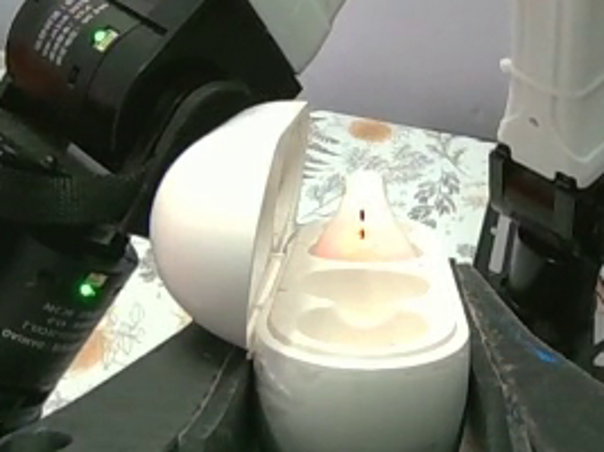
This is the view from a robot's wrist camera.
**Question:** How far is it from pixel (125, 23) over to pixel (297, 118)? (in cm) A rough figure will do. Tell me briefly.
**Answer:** Estimated: 15 cm.

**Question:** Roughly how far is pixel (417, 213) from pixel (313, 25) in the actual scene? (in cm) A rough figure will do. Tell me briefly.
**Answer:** 45 cm

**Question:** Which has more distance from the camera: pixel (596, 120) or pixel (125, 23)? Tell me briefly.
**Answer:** Farther: pixel (596, 120)

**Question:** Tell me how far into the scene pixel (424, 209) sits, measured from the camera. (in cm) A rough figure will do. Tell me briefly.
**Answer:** 73 cm from the camera.

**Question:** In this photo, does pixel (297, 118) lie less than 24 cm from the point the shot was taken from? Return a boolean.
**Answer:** True

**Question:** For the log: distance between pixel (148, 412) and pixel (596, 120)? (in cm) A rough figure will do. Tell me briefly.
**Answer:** 45 cm or so.

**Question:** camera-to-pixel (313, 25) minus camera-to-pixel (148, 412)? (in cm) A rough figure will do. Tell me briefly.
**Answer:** About 20 cm further away.

